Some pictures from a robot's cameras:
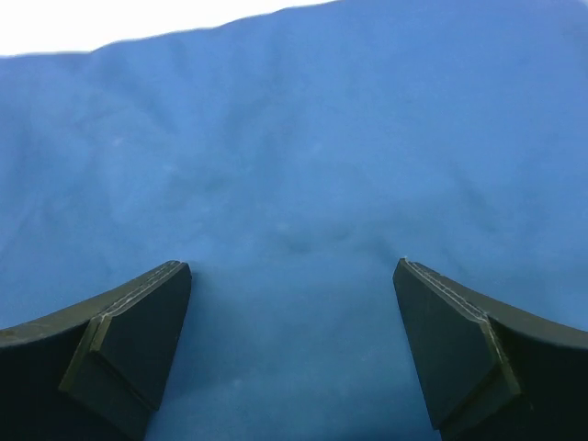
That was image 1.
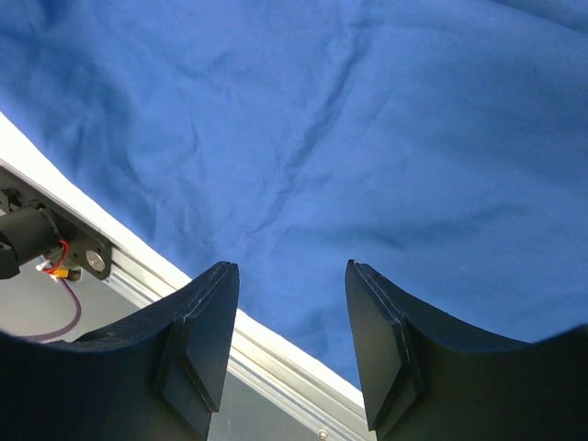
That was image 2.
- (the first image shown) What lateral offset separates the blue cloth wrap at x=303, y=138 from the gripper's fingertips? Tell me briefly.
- Approximately 0.8 cm right.
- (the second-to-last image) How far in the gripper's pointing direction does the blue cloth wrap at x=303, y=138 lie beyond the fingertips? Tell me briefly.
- Something like 4.8 cm.
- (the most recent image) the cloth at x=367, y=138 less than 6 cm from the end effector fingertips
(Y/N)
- N
